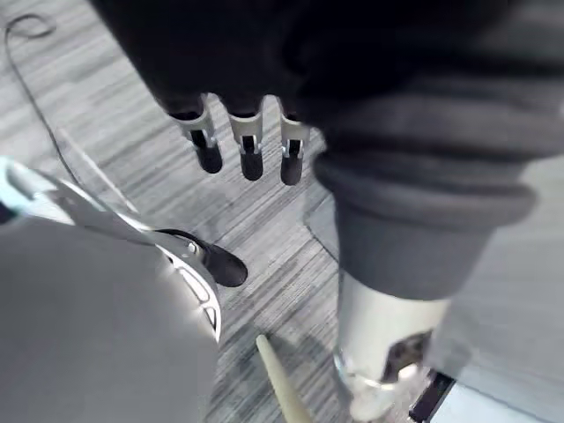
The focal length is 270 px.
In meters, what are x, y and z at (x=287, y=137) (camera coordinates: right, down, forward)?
(-0.001, -0.054, 0.172)

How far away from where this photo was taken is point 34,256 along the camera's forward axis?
0.115 m

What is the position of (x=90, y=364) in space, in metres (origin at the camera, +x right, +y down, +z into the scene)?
(-0.090, 0.065, 0.121)

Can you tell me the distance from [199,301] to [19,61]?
0.770 m

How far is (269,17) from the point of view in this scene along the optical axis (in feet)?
0.149

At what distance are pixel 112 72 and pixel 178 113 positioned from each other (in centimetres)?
68.0

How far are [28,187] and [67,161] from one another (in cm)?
56.0

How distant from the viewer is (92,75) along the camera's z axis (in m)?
0.606

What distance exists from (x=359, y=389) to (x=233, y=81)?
0.469 ft

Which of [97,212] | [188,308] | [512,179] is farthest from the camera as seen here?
[188,308]

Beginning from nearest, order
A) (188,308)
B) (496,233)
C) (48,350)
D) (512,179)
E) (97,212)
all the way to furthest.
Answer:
(512,179) < (48,350) < (97,212) < (188,308) < (496,233)

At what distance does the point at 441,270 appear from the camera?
0.257 ft

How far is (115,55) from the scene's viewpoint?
62.8cm

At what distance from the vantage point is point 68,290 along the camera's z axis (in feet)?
0.399

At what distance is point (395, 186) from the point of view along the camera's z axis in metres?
0.060

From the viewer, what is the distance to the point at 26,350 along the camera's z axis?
102mm

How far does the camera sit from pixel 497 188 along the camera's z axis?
6.3 centimetres

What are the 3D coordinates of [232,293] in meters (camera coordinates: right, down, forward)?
(-0.129, 0.165, 0.606)

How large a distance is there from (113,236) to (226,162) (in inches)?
20.64

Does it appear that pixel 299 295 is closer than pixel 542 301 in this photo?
No

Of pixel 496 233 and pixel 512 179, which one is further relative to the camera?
pixel 496 233

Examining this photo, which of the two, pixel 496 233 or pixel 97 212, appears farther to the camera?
pixel 496 233

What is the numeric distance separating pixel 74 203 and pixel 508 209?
0.617ft
